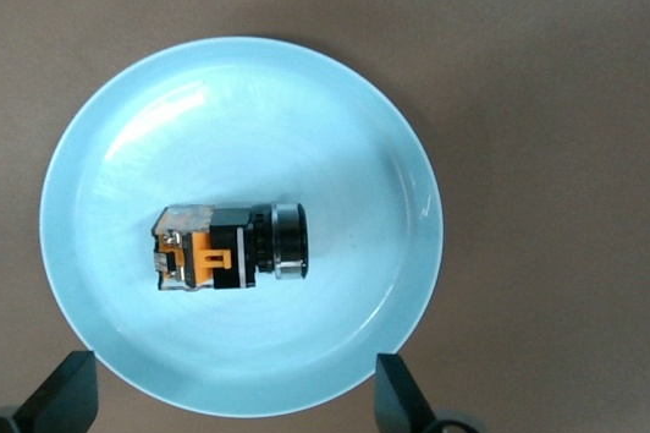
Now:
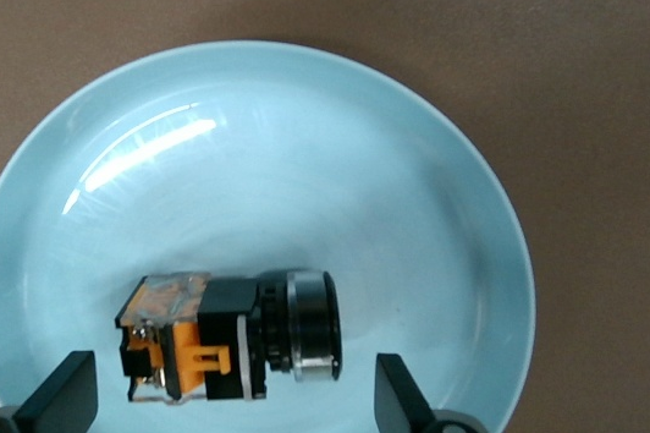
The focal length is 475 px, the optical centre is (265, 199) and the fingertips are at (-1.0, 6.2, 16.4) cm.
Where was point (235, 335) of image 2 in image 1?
[235, 241]
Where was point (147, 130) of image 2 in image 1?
[171, 98]
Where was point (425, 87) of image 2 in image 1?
[375, 75]
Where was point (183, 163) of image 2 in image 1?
[197, 123]
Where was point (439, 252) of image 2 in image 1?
[380, 195]
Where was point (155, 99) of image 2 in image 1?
[178, 76]
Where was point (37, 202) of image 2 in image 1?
[87, 152]
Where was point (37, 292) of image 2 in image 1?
[84, 219]
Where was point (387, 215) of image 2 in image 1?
[345, 166]
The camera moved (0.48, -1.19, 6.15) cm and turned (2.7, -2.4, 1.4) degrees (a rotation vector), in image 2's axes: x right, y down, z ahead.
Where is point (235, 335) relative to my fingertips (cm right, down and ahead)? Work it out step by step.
Match in image 1: (235, 241)
Lens distortion: small
Without the rotation = (235, 241) rotated by (-2.7, 2.4, -1.4) degrees = (256, 264)
Shift in y = 264 - 335 = -71 px
Pixels from centre = 264 - 199 = 65 px
Depth = (focal length * move down - pixels from centre * move ahead) / shift = (475 * (-1.19) - 65 * 6.15) / (-71) = (-565.25 - 399.75) / (-71) = -965 / (-71) = 13.6 cm
Right of the camera = (x - centre x) * depth / focal length = (235 - 265) * 13.6 / 475 = -0.9 cm
Down from the camera = (y - centre y) * depth / focal length = (335 - 199) * 13.6 / 475 = 3.9 cm
Offset = (right, down, depth) - fingertips = (-0.9, 3.9, 13.6) - (-1.0, 6.2, 16.4) = (0.1, -2.3, -2.8) cm
Between the fingers? no
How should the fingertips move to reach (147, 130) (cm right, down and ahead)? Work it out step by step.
Match in image 1: (171, 98)
Lens distortion: small
Without the rotation = (171, 98) rotated by (-2.7, 2.4, -1.4) degrees = (190, 124)
Shift in x = 190 - 147 = 43 px
Pixels from centre = 190 - 265 = -75 px
Depth = (focal length * move right - pixels from centre * move ahead) / shift = (475 * 0.48 - (-75) * 6.15) / 43 = (228 - (-461.25)) / 43 = 689.25 / 43 = 16.0 cm
Right of the camera = (x - centre x) * depth / focal length = (147 - 265) * 16.0 / 475 = -4.0 cm
Down from the camera = (y - centre y) * depth / focal length = (130 - 199) * 16.0 / 475 = -2.3 cm
Offset = (right, down, depth) - fingertips = (-4.0, -2.3, 16.0) - (-1.0, 6.2, 16.4) = (-3.0, -8.5, -0.4) cm
Between the fingers? no
